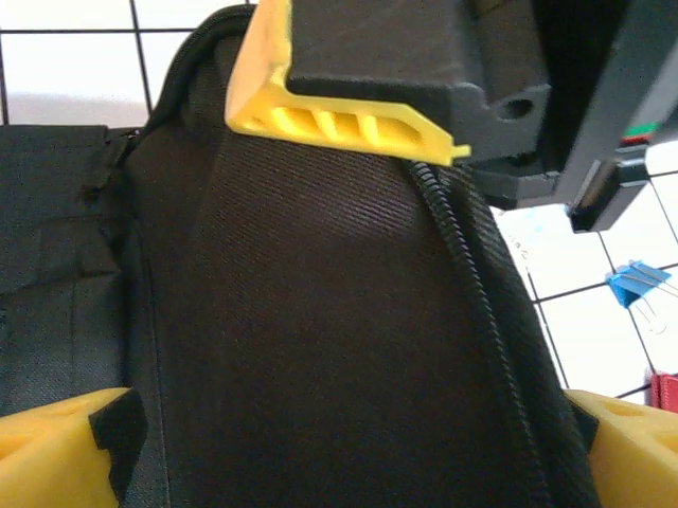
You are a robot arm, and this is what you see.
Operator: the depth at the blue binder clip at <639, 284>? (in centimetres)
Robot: 39.2 centimetres
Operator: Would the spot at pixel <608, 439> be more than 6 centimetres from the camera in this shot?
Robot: Yes
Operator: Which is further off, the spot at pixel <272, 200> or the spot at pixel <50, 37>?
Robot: The spot at pixel <50, 37>
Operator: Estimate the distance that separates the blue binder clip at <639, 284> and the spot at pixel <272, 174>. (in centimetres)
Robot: 41.5 centimetres
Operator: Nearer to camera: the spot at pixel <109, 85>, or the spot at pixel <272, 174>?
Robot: The spot at pixel <272, 174>
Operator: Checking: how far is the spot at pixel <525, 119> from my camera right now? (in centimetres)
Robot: 7.7 centimetres
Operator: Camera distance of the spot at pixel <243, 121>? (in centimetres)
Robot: 10.6 centimetres
